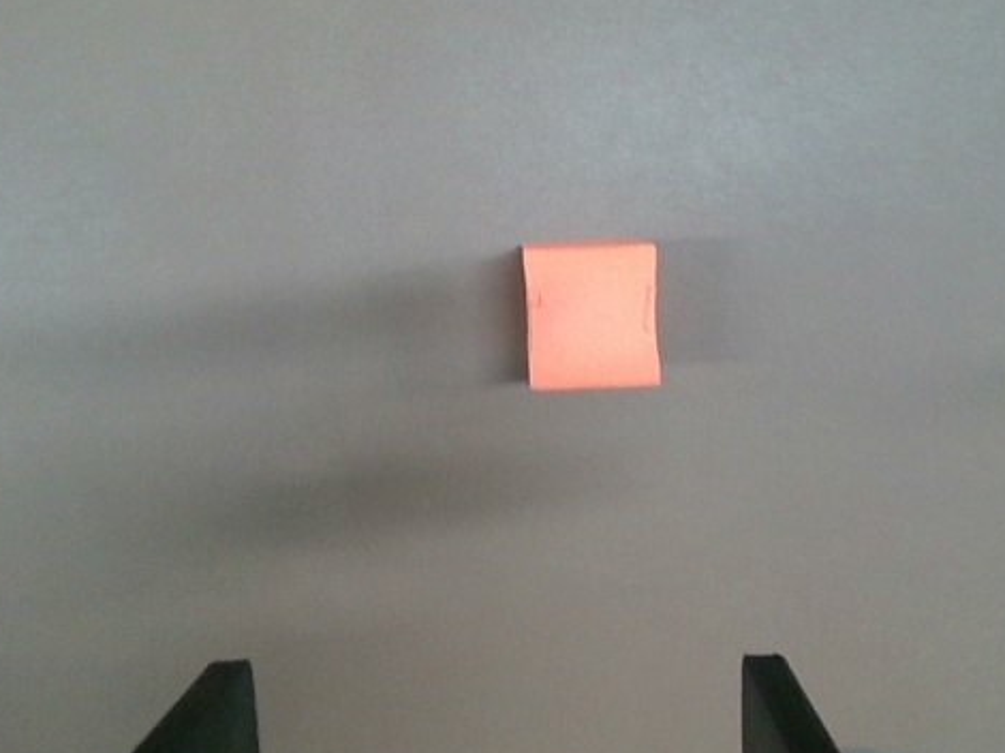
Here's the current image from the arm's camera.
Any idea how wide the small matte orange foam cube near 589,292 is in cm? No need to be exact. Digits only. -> 6
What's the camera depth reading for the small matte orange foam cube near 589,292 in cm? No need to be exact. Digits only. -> 38
